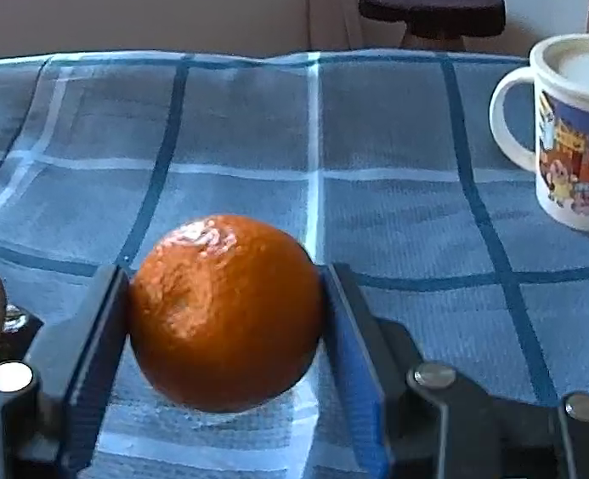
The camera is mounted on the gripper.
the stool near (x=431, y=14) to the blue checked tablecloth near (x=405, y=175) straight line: 69 inches
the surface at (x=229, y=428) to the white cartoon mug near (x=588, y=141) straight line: 9 inches
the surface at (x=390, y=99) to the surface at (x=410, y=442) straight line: 13 inches
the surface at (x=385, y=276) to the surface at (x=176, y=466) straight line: 6 inches
